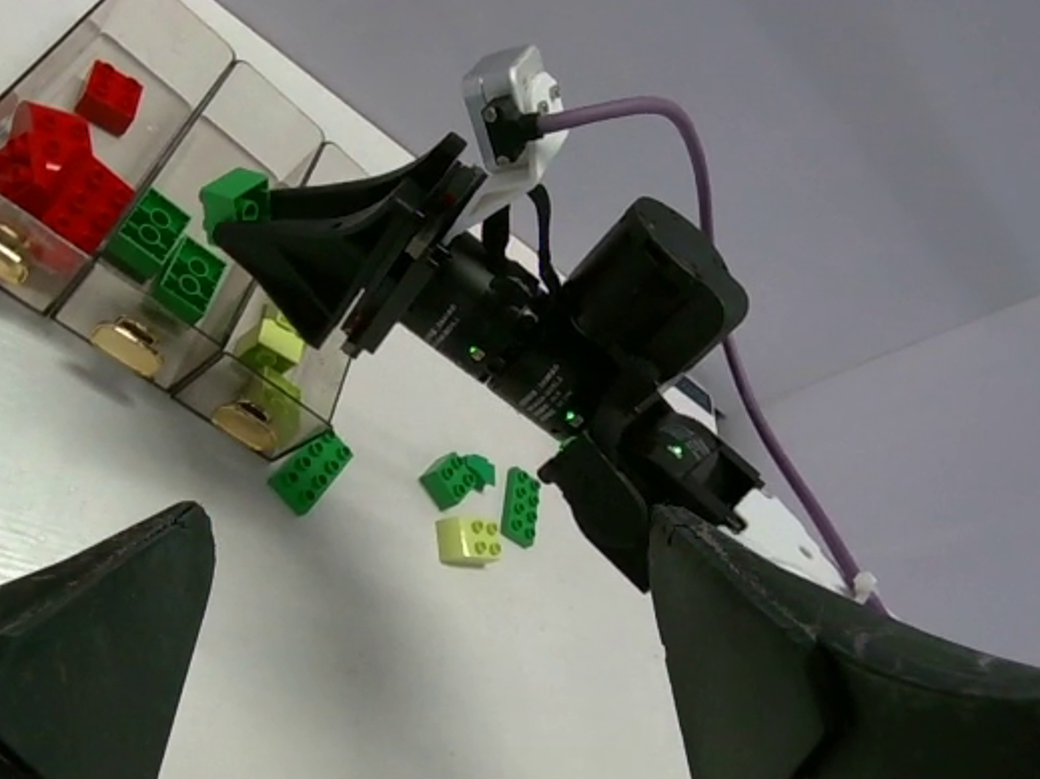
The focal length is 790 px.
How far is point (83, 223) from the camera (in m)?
0.427
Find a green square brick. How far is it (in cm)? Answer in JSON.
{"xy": [187, 285], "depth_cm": 49.0}
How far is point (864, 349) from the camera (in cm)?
96.5
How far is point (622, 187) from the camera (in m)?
0.772
